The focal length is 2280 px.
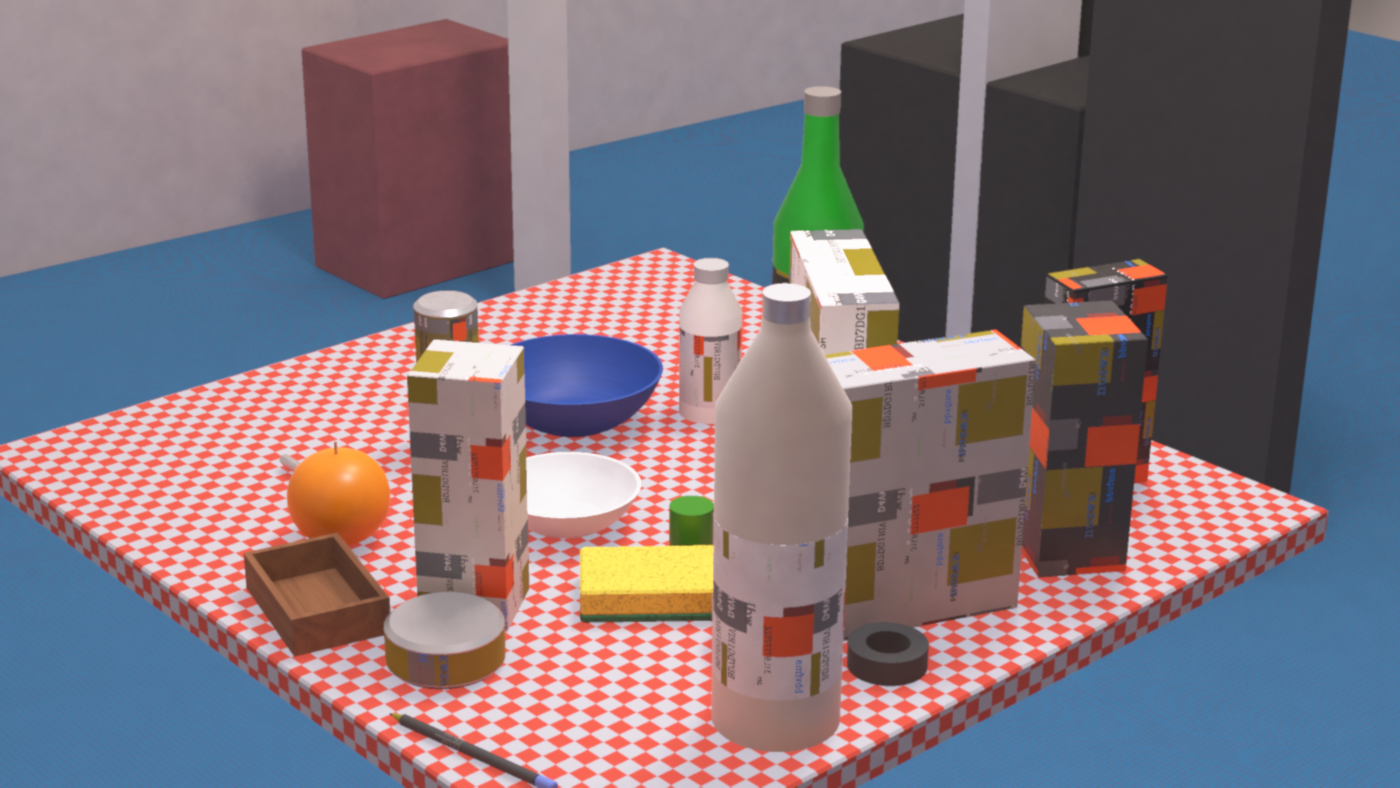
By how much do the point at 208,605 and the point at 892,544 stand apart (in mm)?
509

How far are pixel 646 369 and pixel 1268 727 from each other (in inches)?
53.25

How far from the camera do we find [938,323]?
3.877 meters

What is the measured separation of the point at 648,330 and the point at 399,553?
0.499 metres

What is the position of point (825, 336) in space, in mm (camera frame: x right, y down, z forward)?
(96, -44, 1742)

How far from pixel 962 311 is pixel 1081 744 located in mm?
1047

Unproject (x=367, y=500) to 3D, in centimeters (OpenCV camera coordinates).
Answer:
(-25.5, 8.2, 174.8)

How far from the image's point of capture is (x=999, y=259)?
146.93 inches

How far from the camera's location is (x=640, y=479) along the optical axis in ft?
6.216

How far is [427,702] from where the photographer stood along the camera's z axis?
5.150 ft

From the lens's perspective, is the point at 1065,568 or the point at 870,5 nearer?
the point at 1065,568

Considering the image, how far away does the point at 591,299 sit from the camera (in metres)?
2.270

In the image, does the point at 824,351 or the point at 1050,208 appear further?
the point at 1050,208

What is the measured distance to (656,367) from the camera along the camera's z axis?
6.550 ft

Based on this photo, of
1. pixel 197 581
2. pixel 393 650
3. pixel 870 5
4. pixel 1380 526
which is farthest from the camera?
pixel 870 5

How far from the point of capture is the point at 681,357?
1991 mm

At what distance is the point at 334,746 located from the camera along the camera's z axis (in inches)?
115.88
